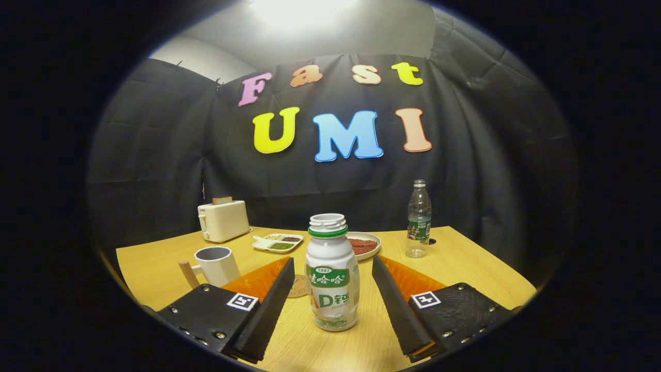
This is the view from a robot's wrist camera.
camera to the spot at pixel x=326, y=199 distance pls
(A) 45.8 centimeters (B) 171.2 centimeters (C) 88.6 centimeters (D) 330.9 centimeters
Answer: C
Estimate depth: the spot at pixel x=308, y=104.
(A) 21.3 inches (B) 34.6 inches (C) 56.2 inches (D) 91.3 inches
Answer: B
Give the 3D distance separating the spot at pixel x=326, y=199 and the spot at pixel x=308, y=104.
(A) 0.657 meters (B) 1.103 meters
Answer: A
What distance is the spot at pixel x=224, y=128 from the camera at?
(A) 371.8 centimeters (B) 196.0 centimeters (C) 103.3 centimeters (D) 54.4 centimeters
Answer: C
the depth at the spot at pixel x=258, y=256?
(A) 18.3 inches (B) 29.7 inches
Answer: A
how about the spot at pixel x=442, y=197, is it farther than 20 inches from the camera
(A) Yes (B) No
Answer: A
